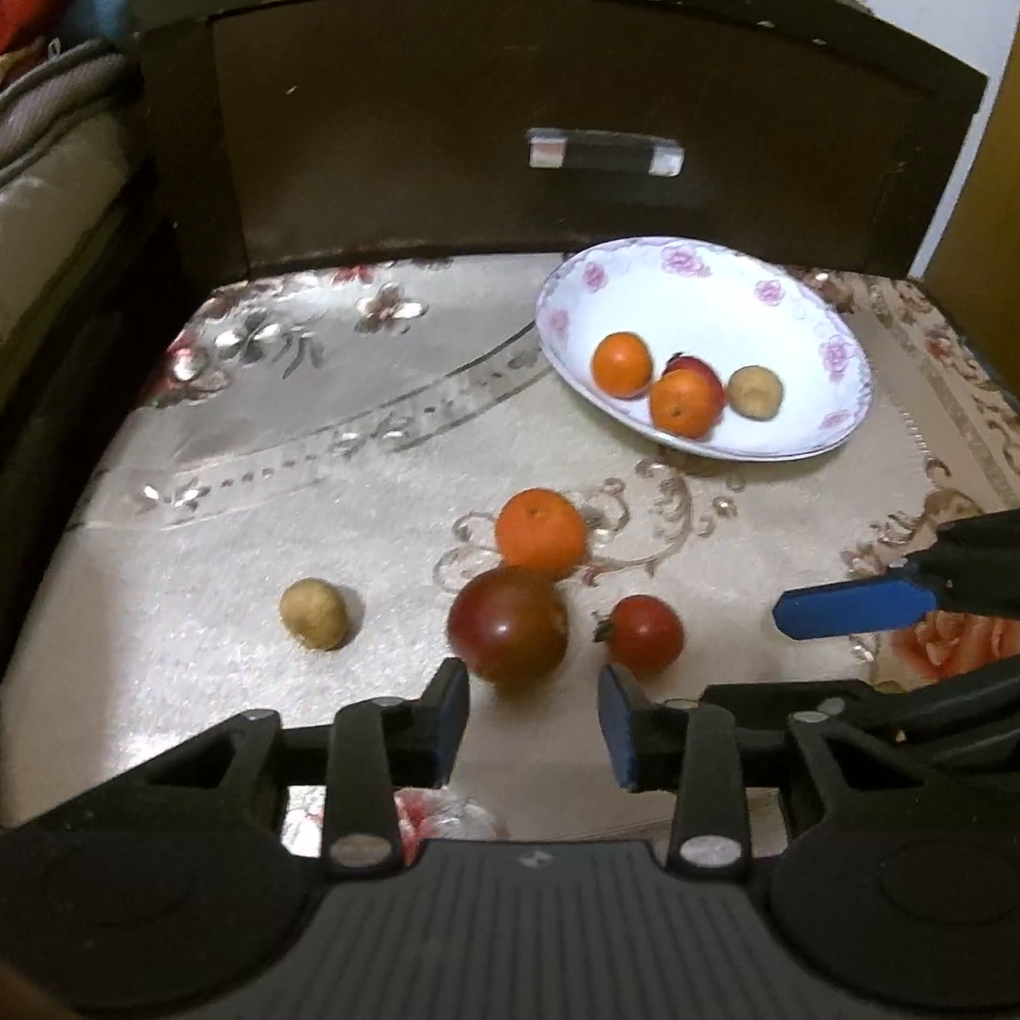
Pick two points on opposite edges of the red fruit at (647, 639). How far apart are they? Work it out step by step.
Physical size ≈ 2.9 cm
Edge pixels: (614, 608), (672, 662)
Apparent size = √((672 - 614)² + (662 - 608)²) = 79 px
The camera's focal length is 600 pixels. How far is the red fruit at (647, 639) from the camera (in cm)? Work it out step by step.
Distance = focal length · physical size / apparent size = 600 · 2.9 / 79 = 22.0 cm
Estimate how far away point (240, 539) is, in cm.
23.2
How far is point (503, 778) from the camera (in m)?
0.192
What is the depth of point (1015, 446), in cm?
30.1
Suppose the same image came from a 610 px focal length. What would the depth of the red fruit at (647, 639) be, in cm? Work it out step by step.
Distance = focal length · physical size / apparent size = 610 · 2.9 / 79 = 22.4 cm
